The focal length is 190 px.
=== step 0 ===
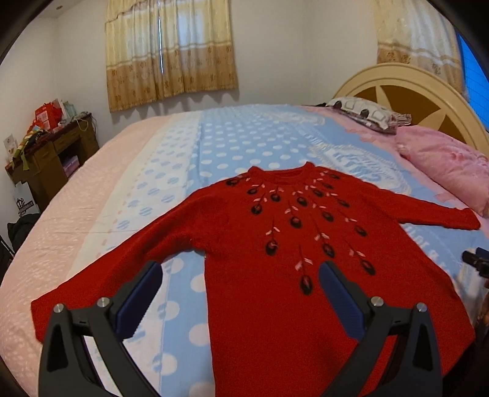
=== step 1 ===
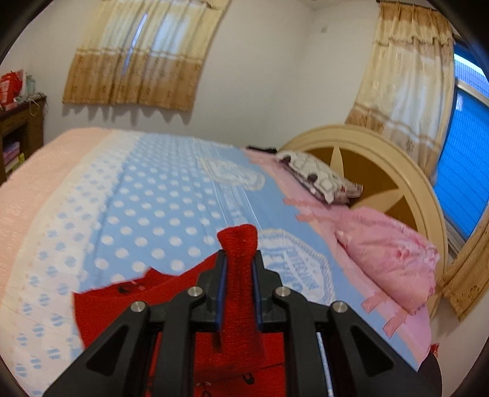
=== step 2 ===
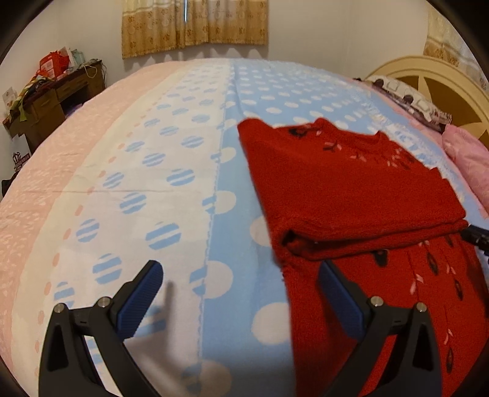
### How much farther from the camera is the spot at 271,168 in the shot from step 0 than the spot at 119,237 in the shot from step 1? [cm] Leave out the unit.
8.3

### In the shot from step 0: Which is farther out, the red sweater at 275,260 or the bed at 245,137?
bed

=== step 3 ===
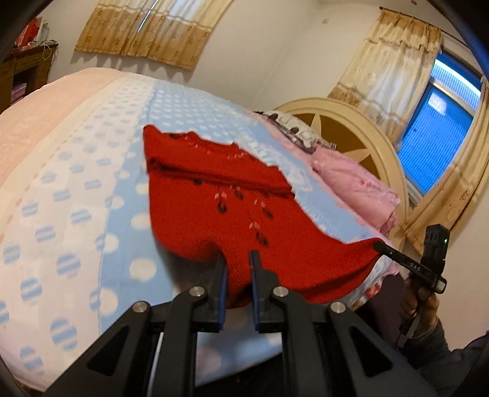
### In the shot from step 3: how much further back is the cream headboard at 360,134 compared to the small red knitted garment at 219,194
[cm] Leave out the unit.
76.0

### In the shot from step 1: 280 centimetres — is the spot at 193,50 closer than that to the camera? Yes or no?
Yes

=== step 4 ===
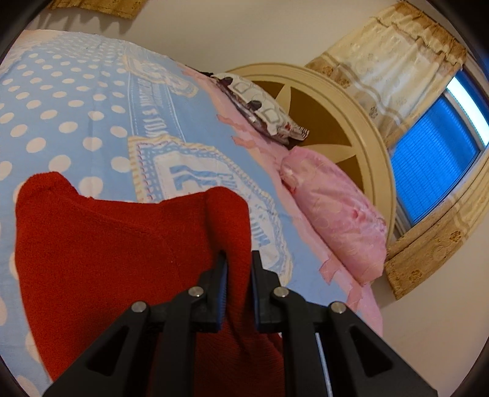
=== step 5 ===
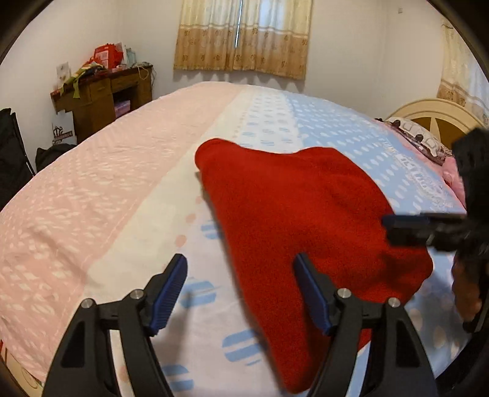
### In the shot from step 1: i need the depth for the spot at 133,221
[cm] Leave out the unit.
43.4

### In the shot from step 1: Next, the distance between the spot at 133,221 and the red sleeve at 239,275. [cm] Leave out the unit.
42.6

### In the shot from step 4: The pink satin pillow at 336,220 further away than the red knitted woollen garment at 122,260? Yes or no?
Yes

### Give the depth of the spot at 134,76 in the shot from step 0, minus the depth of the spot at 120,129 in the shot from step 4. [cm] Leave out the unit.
120.9

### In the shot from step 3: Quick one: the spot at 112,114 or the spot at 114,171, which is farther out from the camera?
spot at 112,114

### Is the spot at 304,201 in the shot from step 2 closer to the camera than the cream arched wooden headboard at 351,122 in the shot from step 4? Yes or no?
Yes

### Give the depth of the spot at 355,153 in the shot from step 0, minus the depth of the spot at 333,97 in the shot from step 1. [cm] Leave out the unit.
-71.8

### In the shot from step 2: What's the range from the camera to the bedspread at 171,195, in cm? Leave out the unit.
17.5

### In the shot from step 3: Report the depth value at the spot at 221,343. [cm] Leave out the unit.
14.8

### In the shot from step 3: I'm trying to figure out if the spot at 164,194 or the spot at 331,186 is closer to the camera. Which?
spot at 164,194

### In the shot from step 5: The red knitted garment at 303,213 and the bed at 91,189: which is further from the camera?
bed

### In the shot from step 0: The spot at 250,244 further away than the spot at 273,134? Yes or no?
No

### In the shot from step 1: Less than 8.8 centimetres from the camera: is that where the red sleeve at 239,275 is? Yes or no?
No

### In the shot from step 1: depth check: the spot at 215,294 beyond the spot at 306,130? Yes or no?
No

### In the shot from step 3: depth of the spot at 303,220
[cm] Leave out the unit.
41.0

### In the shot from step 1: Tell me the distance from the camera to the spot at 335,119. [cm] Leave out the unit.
127.4

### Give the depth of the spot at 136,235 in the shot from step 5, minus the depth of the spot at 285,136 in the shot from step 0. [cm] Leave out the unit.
-48.9

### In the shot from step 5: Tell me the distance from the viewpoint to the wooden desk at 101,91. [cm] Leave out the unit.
102.0

